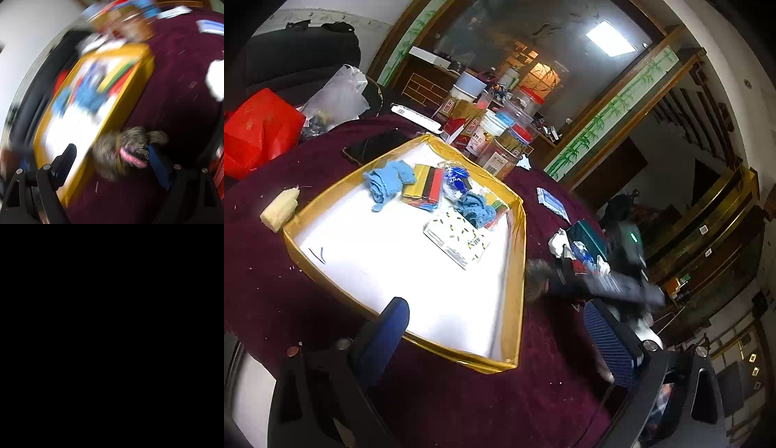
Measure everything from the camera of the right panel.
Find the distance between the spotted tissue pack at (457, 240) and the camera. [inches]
9.8 inches
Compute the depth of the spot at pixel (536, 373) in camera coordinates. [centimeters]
21.8 centimeters
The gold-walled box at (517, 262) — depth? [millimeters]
295 millimeters
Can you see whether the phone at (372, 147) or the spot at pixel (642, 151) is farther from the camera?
The spot at pixel (642, 151)
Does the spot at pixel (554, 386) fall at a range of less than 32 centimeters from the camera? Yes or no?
Yes
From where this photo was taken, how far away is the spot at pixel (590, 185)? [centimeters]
455.0 centimeters
